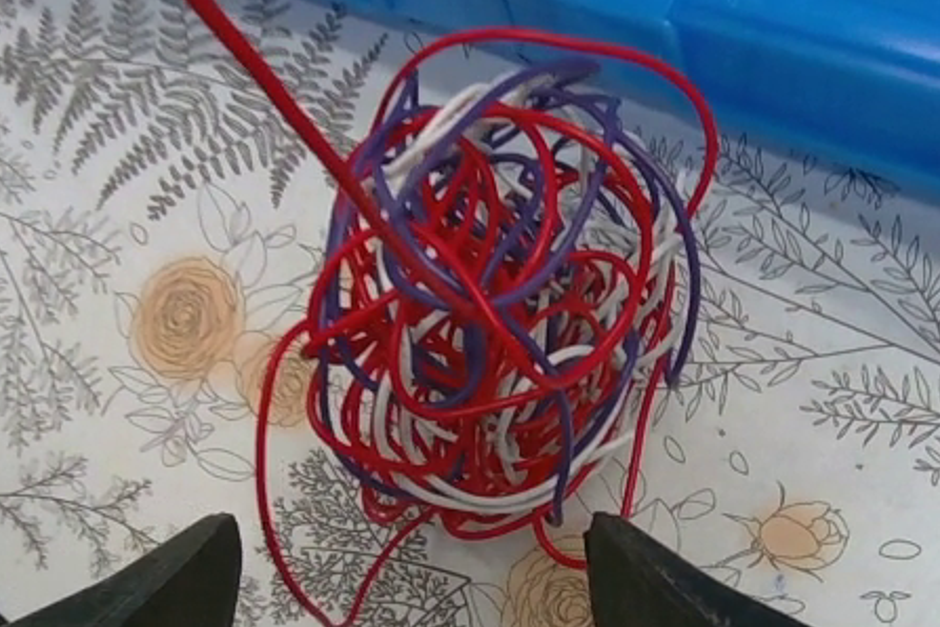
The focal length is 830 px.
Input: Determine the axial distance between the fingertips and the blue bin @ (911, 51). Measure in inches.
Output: 2.7 in
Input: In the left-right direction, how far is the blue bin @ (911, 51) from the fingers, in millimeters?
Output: 91 mm right
